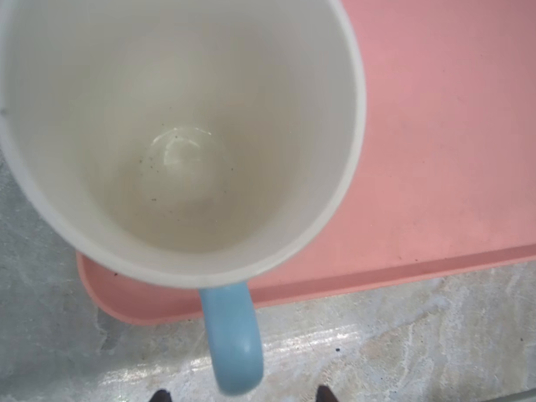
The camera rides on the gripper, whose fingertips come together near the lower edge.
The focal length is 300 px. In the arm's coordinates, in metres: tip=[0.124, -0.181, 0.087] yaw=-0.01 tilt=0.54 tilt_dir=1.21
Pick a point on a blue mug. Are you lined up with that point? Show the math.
Blue mug: pixel (179, 126)
Spot straight below the gripper: (212, 334)
Gap right in the picture ≈ -0.018 m
Gap up in the picture ≈ 0.103 m
Picture right, in the arm's axes = (cos(yaw), sin(yaw)) = (cos(-0.01), sin(-0.01)) = (1.000, -0.010)
Picture up, in the arm's axes = (-sin(yaw), cos(yaw)) = (0.010, 1.000)
Move = gap right × picture right + gap up × picture up = -0.018 × (1.000, -0.010) + 0.103 × (0.010, 1.000) = (-0.017, 0.103) m
Target = tip + move = (0.124, -0.181) + (-0.017, 0.103) = (0.107, -0.078) m
Length of the move = √((-0.017)² + 0.103²) = 0.104 m
Lined up (within 0.02 m)? 0.104 ≥ 0.02, so no
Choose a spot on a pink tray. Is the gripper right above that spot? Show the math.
Pink tray: pixel (483, 126)
Spot straight below the gripper: (212, 334)
Gap right in the picture ≈ 0.182 m
Gap up in the picture ≈ 0.121 m
Picture right, in the arm's axes = (cos(yaw), sin(yaw)) = (cos(-0.01), sin(-0.01)) = (1.000, -0.010)
Picture up, in the arm's axes = (-sin(yaw), cos(yaw)) = (0.010, 1.000)
Move = gap right × picture right + gap up × picture up = 0.182 × (1.000, -0.010) + 0.121 × (0.010, 1.000) = (0.183, 0.119) m
Target = tip + move = (0.124, -0.181) + (0.183, 0.119) = (0.307, -0.062) m
Length of the move = √(0.183² + 0.119²) = 0.218 m
Lined up (within 0.02 m)? 0.218 ≥ 0.02, so no
